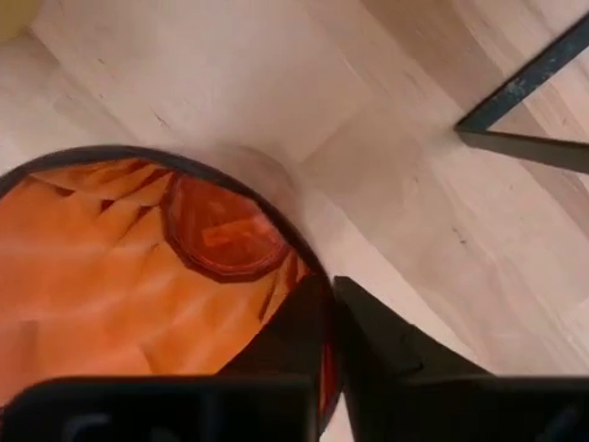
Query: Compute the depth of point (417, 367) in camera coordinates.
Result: 2.4 in
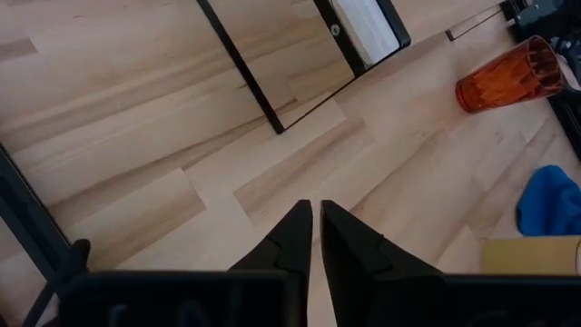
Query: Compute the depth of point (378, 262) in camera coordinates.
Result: 2.4 in
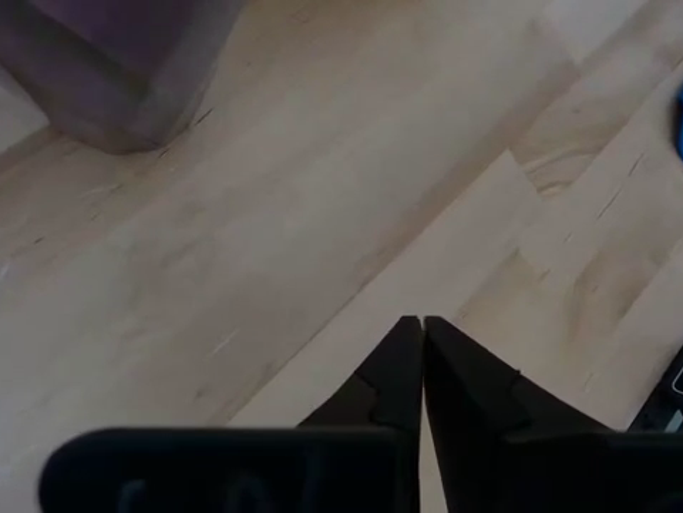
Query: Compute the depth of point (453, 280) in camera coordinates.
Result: 9.9 in
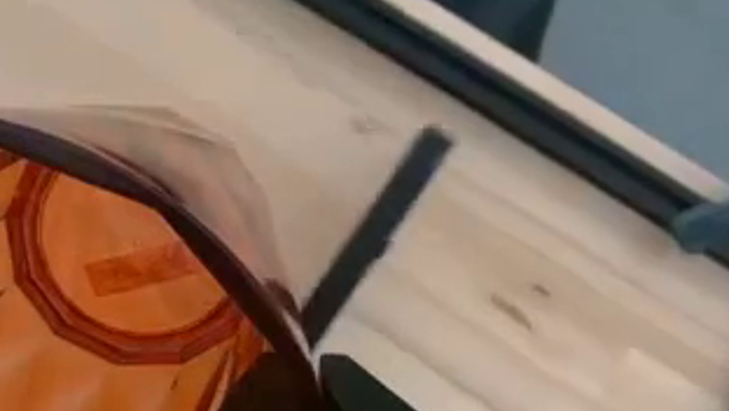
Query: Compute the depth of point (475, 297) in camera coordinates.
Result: 16.9 in
